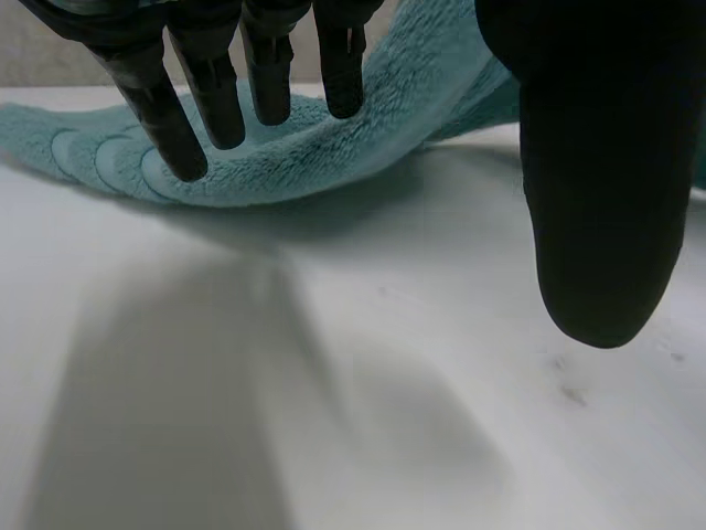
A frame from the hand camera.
- the spot at pixel x=31, y=101 camera depth: 0.533 metres.
- distant one of the spot at pixel x=311, y=86, the spot at pixel x=92, y=93: The spot at pixel x=311, y=86.
- the spot at pixel x=22, y=31 camera depth: 0.559 metres.
- the spot at pixel x=311, y=86 ↔ the spot at pixel x=92, y=93 distance: 0.317 metres.
- line length the spot at pixel x=22, y=31 to the spot at pixel x=31, y=101: 0.107 metres.
